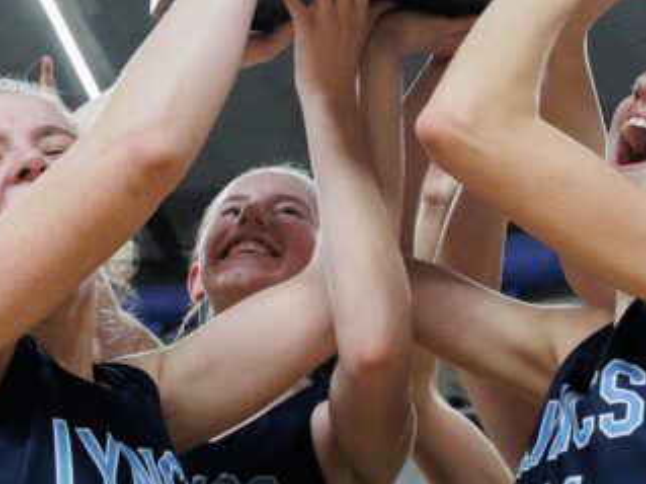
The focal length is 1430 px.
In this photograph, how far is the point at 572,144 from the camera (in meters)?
1.78

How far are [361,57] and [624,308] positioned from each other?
0.69m

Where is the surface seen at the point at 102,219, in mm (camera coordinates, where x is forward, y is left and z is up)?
(1750, 262, 26)

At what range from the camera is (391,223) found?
7.56 feet

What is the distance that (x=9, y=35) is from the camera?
15062 mm

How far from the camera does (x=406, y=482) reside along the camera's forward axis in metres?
18.7

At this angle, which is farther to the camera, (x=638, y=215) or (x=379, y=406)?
(x=379, y=406)

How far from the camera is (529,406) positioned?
2.61 meters

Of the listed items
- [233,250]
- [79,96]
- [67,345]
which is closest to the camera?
[67,345]

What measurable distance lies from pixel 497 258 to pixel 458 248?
81 mm

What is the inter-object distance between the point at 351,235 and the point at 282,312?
0.17 m

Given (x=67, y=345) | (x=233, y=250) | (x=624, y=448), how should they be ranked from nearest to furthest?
(x=624, y=448) < (x=67, y=345) < (x=233, y=250)

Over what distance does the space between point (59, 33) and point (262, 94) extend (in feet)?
7.39

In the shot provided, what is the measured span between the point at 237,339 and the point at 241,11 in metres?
0.57

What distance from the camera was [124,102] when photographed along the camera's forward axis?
1797mm

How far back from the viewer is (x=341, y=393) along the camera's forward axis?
228cm

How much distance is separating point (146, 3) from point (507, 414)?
12312mm

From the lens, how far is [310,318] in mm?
2246

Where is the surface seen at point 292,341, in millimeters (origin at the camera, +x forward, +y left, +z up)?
(2238, 46, -154)

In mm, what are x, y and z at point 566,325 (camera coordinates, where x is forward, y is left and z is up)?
(2163, -371, -127)

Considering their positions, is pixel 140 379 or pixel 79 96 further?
pixel 79 96

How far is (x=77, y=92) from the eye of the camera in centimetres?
1576

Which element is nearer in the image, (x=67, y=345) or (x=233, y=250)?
(x=67, y=345)
